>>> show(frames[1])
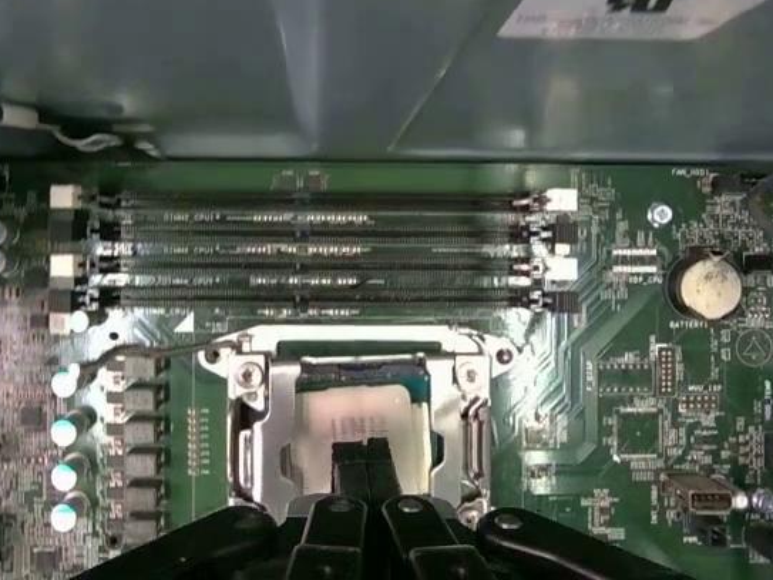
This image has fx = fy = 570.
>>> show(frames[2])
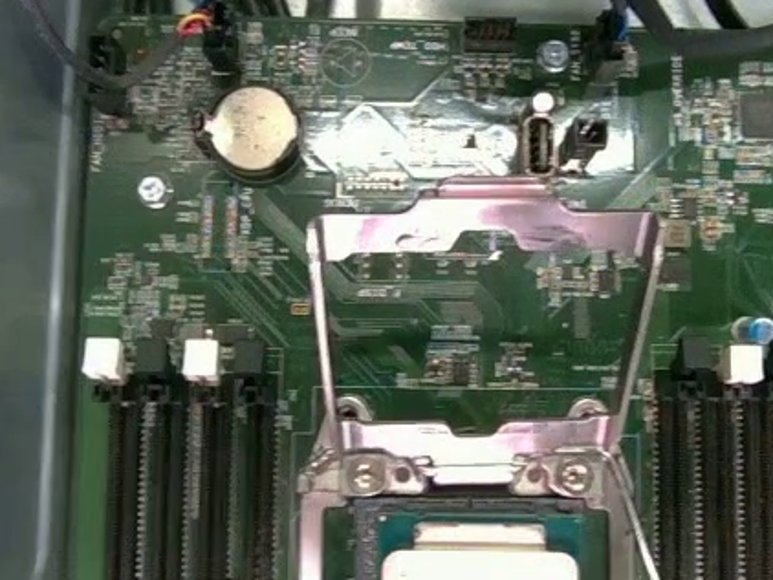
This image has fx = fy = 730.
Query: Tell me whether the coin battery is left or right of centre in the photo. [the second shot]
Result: Left
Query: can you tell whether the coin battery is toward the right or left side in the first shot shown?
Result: Right
